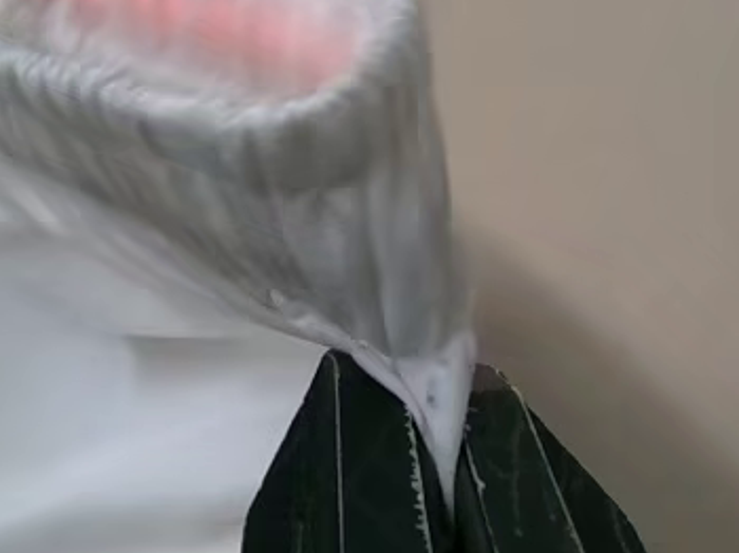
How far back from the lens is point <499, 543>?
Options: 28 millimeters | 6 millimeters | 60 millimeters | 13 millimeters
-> 60 millimeters
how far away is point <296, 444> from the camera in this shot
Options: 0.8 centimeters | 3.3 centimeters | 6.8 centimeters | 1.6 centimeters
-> 6.8 centimeters
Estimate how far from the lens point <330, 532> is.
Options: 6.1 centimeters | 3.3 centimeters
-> 6.1 centimeters
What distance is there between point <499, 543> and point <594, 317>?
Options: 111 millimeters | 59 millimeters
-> 111 millimeters
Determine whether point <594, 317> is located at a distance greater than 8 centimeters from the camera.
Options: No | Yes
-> Yes
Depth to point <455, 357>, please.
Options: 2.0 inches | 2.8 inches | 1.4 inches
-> 2.8 inches
